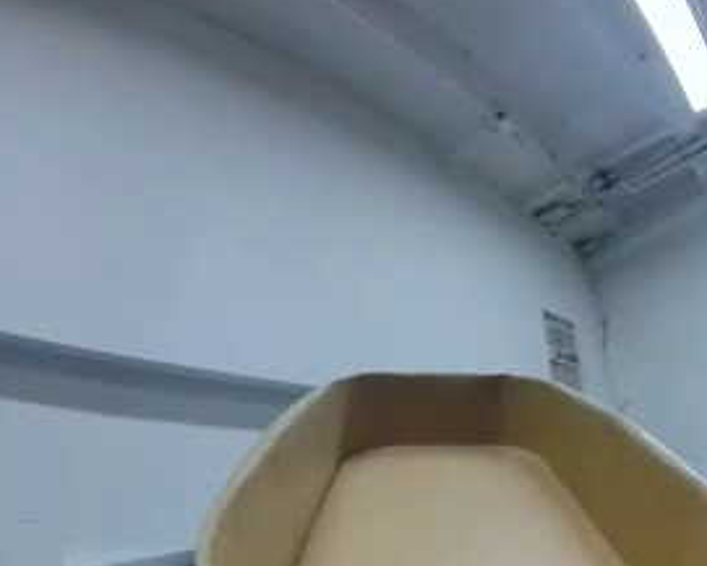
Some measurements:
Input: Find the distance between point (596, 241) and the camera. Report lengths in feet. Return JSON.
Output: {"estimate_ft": 9.7}
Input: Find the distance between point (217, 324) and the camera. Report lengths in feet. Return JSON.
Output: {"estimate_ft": 4.4}
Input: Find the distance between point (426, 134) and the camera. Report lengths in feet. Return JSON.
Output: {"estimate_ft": 7.6}
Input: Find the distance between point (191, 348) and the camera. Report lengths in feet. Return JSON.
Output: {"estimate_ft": 4.1}
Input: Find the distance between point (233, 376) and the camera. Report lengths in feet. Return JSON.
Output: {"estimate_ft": 4.4}
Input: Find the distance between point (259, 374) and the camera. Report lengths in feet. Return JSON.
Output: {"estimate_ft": 4.4}
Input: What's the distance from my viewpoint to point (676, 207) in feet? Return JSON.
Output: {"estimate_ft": 8.1}
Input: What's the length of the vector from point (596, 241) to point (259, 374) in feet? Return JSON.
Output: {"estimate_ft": 9.6}
